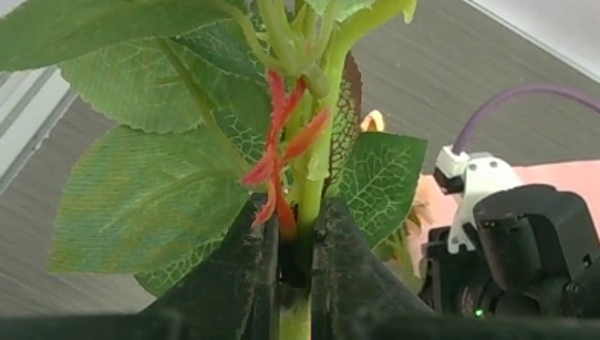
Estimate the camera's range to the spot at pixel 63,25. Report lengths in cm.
Estimated at 9.4 cm.
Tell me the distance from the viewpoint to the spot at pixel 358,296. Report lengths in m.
The depth is 0.086 m.
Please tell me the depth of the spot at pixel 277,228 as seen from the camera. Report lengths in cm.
Around 11.8 cm.
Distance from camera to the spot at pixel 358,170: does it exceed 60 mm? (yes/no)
Yes
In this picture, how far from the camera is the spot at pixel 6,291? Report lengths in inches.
Maybe 20.7 in.
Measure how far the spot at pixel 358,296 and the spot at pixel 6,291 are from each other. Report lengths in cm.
Estimated: 50.6 cm.
